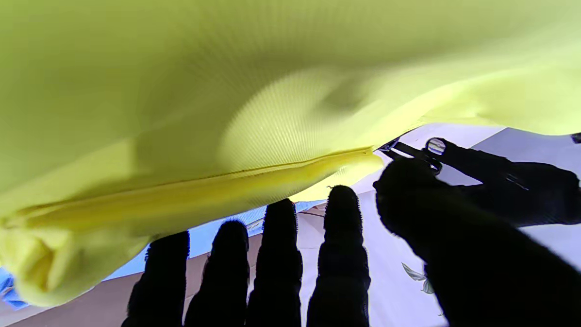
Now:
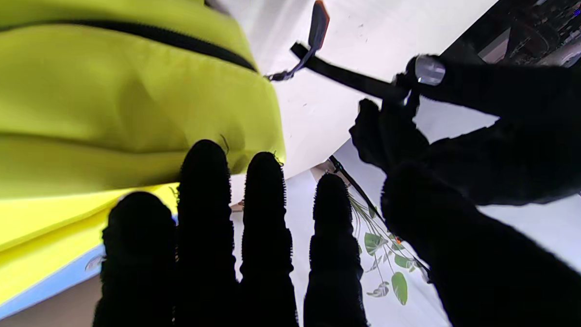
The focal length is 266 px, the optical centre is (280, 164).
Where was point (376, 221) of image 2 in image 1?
hidden
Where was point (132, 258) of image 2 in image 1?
on the gripper
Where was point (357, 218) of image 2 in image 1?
hidden
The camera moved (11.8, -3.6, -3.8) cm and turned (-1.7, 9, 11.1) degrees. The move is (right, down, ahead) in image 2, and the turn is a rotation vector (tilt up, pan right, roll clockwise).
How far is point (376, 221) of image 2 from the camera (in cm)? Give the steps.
Match in image 1: hidden, so can't triangulate
Depth by eye ≈ 105.5 cm
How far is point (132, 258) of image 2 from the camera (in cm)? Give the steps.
Match in image 1: it moves with the camera, so can't triangulate
Depth by eye ≈ 7.1 cm
